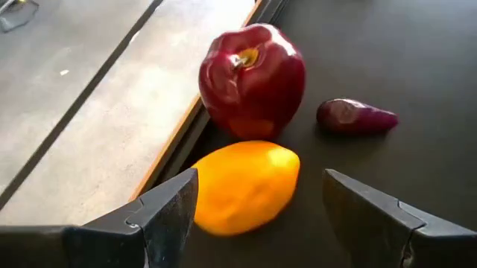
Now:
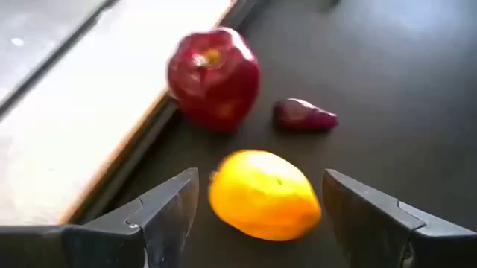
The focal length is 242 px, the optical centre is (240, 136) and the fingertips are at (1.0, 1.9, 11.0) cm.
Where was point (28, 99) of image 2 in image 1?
[73, 122]
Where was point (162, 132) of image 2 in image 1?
[195, 144]
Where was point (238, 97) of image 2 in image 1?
[280, 98]
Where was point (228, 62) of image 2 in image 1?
[268, 59]
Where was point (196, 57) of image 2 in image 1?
[230, 58]
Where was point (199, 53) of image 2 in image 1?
[234, 53]
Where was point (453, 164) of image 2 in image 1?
out of view
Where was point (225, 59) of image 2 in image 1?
[264, 57]
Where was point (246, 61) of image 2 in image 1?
[289, 58]
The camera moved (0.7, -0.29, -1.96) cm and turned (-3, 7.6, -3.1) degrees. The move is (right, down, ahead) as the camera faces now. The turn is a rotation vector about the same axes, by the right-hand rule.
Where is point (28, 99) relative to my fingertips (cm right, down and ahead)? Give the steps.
Match in image 1: (73, 122)
Lens distortion: small
With the camera's turn undone = (73, 122) rotated by (3, -7.6, 3.1) degrees = (21, 96)
Shift in x = 21 − 28 = -7 px, too small to triangulate
Depth by eye ≈ 24.4 cm
Right of the camera ≈ -21.7 cm
Down from the camera ≈ -3.8 cm
Offset = (right, down, depth) − fingertips = (-21.7, -3.8, 24.4) − (1.0, 1.9, 11.0) = (-22.7, -5.7, 13.4) cm
Between the fingers? no
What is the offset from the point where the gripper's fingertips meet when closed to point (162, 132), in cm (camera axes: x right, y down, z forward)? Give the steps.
Match in image 1: (195, 144)
Lens distortion: small
With the camera's turn undone = (195, 144) rotated by (3, -7.6, 3.1) degrees = (161, 128)
Shift in y = 128 − 132 = -4 px, too small to triangulate
Depth by eye ≈ 21.0 cm
Right of the camera = (x − centre x) × depth ÷ focal length = (162 − 240) × 21.0 ÷ 242 = -6.8 cm
Down from the camera = (y − centre y) × depth ÷ focal length = (132 − 136) × 21.0 ÷ 242 = -0.3 cm
Offset = (right, down, depth) − fingertips = (-6.8, -0.3, 21.0) − (1.0, 1.9, 11.0) = (-7.8, -2.2, 10.0) cm
Between the fingers? no
